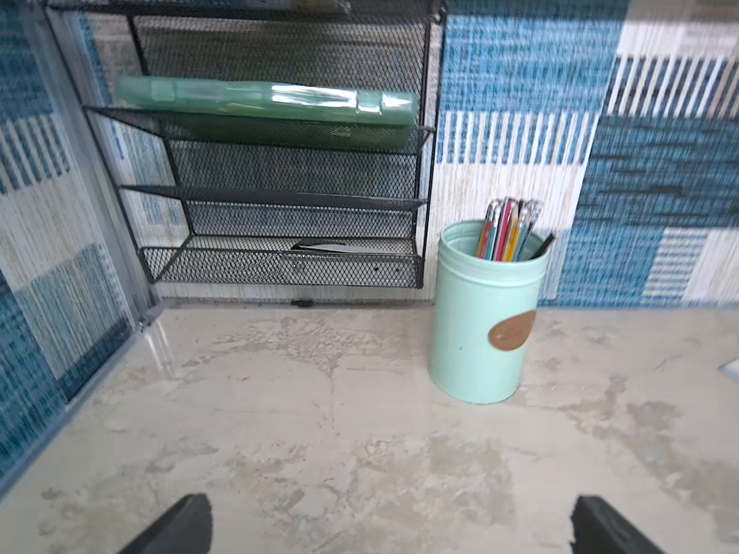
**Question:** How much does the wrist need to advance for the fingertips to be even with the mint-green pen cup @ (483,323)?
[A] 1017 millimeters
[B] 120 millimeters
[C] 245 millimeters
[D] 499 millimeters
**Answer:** C

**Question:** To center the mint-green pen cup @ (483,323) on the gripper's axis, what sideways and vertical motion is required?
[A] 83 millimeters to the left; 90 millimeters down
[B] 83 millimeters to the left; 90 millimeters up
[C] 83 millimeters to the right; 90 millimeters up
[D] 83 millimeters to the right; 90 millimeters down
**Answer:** D

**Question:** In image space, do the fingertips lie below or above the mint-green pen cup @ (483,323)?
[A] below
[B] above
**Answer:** A

